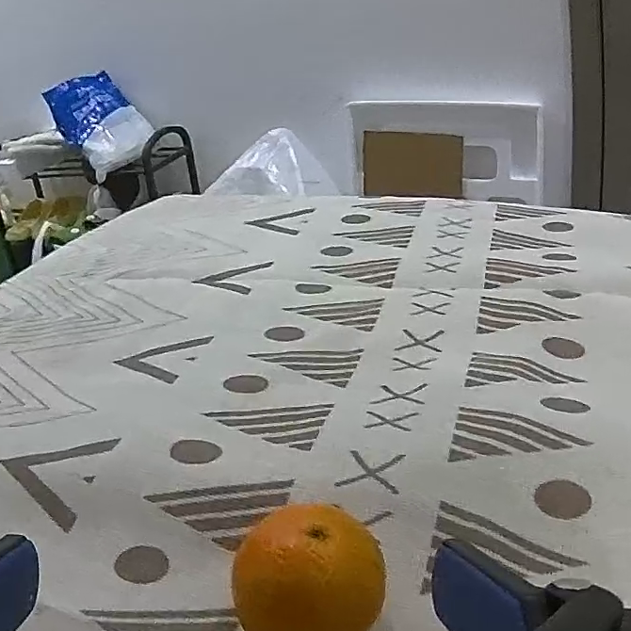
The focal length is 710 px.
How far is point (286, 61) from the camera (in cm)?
161.4
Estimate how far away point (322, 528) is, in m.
0.17
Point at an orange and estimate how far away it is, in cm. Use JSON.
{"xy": [309, 581], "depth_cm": 16.3}
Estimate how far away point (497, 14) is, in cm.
132.2
